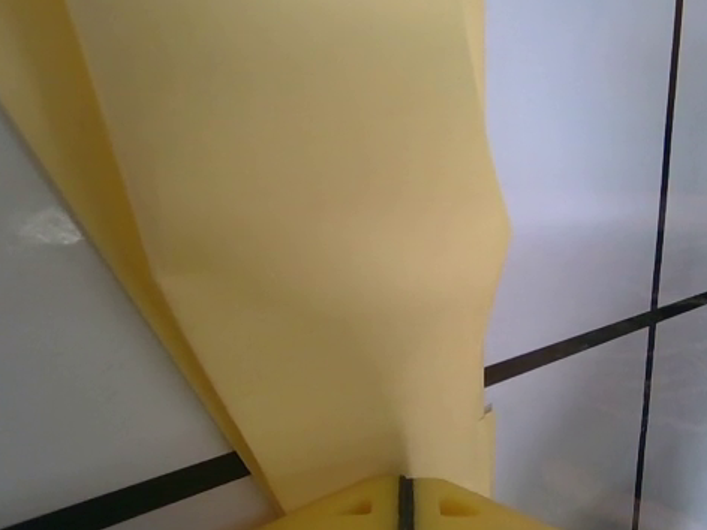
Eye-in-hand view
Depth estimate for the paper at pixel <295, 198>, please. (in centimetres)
Around 7.5 cm.
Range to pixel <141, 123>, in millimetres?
About 64 mm from the camera.
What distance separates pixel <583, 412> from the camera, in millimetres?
Depth: 130 mm.
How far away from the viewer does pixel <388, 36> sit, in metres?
0.080 m or so.
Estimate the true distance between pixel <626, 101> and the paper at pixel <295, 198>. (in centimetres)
Best guess: 8.7 cm.
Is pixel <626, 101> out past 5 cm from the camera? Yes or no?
Yes
